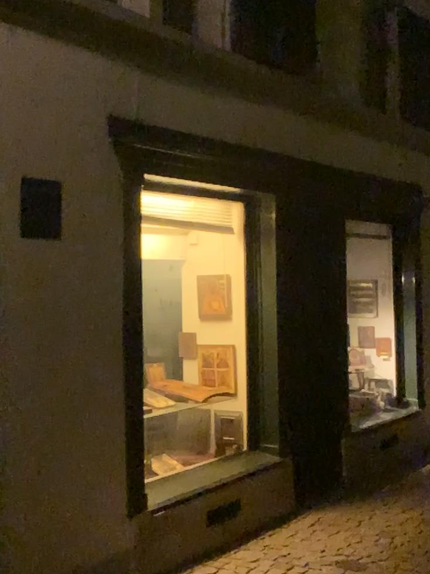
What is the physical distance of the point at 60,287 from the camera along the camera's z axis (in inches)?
182

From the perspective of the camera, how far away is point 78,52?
4678mm

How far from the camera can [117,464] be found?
4870 millimetres

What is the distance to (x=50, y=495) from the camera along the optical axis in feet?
15.0

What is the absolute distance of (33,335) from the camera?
14.6 ft

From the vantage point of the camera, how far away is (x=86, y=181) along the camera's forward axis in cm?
476

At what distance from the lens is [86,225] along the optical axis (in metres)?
4.77

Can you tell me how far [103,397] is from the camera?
4.84 meters
